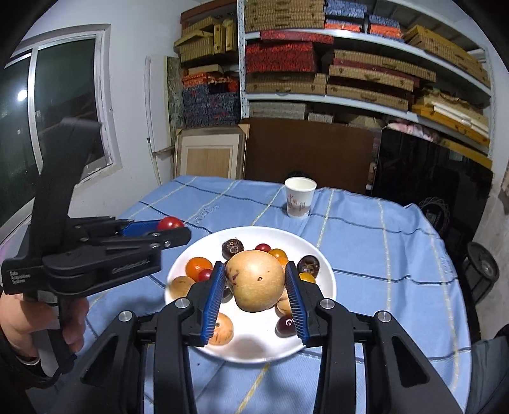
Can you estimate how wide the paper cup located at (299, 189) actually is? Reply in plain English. About 6.0 cm.
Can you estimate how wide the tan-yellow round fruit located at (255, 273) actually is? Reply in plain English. About 3.4 cm.
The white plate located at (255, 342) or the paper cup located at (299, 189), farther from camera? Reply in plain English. The paper cup, by depth.
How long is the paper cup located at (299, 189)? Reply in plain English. It's 10.1 cm long.
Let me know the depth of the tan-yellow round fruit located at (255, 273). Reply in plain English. It's roughly 11.6 cm from the lens.
